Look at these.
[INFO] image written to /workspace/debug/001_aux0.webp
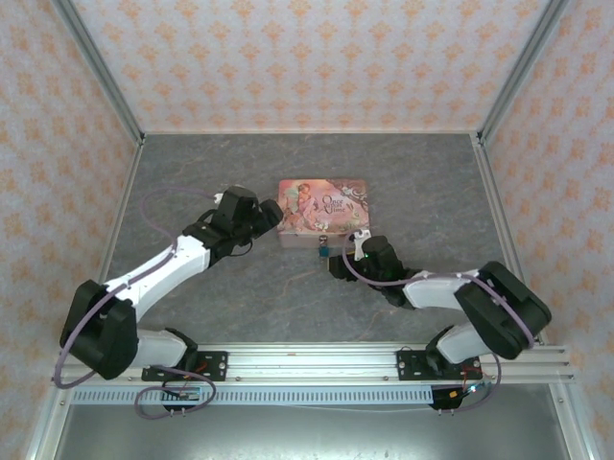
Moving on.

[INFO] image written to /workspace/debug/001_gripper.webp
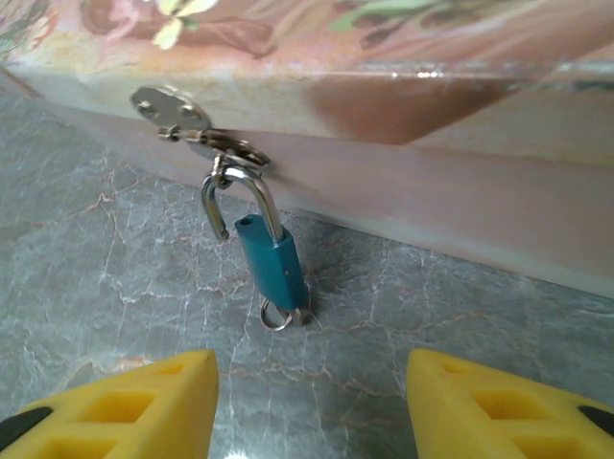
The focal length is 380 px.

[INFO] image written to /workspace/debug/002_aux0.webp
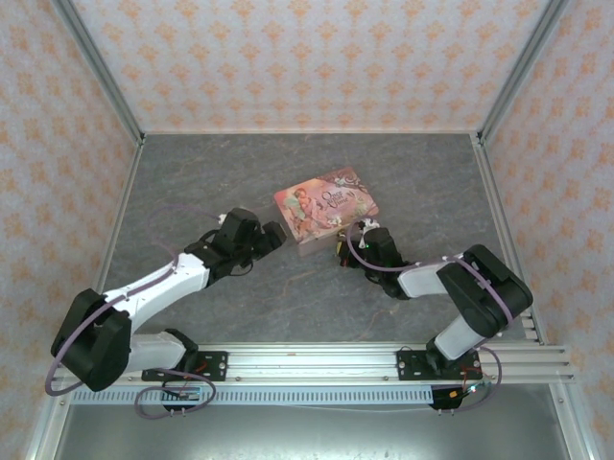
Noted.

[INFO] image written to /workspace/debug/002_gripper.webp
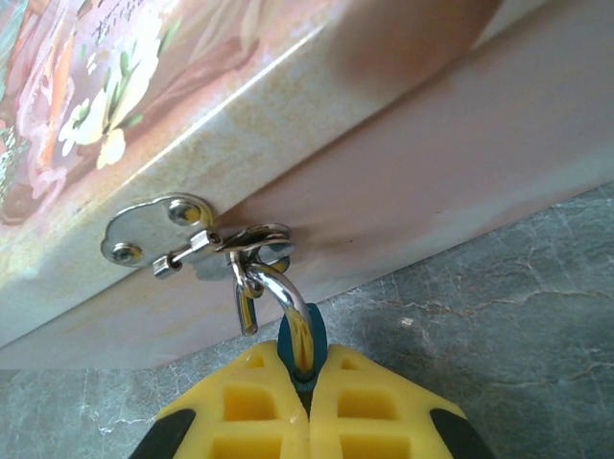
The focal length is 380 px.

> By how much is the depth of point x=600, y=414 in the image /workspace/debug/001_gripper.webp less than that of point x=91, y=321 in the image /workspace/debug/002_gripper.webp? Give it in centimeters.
3.8
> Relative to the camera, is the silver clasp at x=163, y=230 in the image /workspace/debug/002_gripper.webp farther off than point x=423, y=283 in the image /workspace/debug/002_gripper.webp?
No.
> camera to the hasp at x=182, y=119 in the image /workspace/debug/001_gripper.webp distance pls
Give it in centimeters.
8.0
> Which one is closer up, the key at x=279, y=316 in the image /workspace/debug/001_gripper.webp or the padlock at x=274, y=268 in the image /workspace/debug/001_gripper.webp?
padlock
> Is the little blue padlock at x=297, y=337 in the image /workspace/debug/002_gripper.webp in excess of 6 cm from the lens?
Yes.
